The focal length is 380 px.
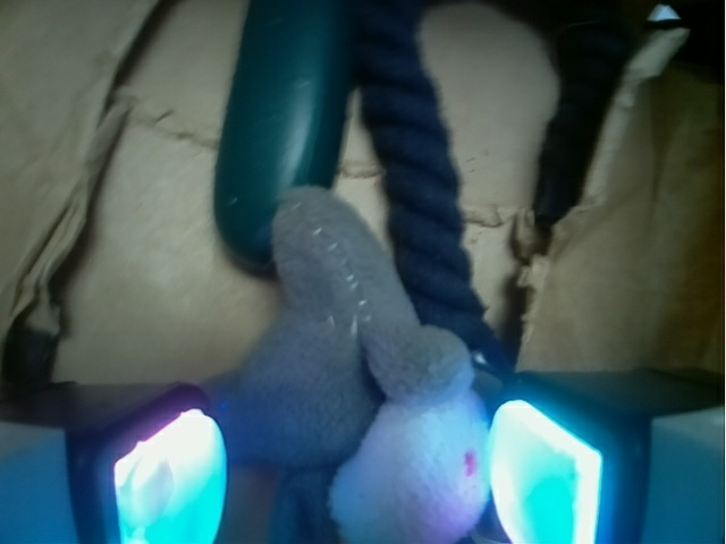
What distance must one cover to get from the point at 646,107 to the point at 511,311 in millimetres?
81

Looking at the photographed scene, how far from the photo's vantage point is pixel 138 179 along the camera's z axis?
0.077 metres

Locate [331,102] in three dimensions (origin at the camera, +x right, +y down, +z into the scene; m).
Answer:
(-0.003, -0.034, 0.072)

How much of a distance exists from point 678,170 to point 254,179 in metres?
0.124

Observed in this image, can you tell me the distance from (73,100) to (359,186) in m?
0.065

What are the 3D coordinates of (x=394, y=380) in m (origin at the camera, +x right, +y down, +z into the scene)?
(0.007, 0.015, 0.053)

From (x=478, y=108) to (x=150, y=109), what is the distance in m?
0.083

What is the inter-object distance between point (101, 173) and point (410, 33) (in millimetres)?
75

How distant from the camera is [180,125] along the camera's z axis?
0.080 metres

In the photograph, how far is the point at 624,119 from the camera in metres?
0.076

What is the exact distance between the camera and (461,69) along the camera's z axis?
10.1 centimetres

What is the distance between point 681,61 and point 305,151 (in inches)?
4.87

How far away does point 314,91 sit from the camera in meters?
0.070

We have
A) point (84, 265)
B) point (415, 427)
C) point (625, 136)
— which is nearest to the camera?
point (415, 427)

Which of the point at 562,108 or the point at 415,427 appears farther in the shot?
the point at 562,108

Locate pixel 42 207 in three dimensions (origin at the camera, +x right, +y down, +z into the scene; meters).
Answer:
(-0.059, -0.014, 0.069)

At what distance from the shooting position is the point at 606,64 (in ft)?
0.306

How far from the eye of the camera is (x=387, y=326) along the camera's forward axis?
0.187 feet

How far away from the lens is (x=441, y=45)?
0.100 m

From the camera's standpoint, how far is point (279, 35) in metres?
0.070

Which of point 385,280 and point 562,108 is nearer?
point 385,280

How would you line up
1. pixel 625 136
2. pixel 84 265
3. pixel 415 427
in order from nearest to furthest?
pixel 415 427 → pixel 84 265 → pixel 625 136

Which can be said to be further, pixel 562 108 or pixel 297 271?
pixel 562 108
